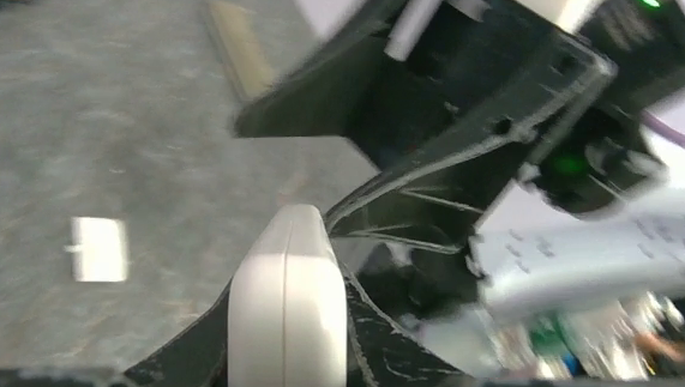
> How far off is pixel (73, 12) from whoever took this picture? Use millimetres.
434 mm.
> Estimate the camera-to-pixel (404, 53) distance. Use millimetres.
266 mm.
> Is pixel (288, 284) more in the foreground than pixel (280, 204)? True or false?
True.
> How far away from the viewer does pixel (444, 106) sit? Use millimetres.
253 mm.
